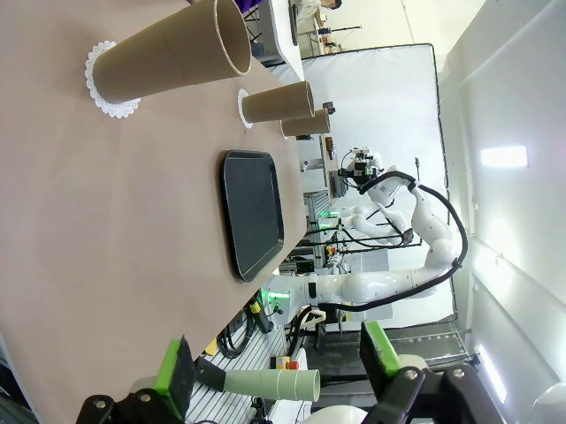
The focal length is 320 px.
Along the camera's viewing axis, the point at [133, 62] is 0.26 m out.
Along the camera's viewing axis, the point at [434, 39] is 3.50 m out.
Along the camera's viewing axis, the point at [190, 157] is 0.48 m out.
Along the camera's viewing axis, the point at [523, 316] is 2.31 m out.
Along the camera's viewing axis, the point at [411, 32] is 3.58 m out.
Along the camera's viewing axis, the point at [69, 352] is 0.23 m out.
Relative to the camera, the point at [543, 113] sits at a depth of 1.78 m.
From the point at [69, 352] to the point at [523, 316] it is 3.37 m.
